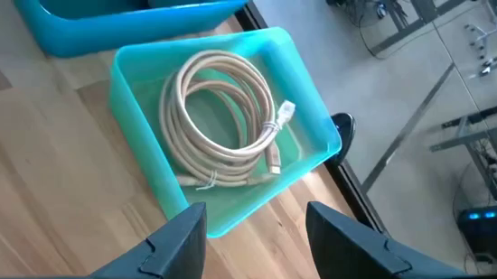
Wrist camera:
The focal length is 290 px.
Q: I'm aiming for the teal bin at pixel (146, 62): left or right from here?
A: left
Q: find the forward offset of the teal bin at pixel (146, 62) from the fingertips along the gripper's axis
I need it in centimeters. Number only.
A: 21.6
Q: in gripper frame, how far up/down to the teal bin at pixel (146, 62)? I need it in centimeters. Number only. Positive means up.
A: 4.7
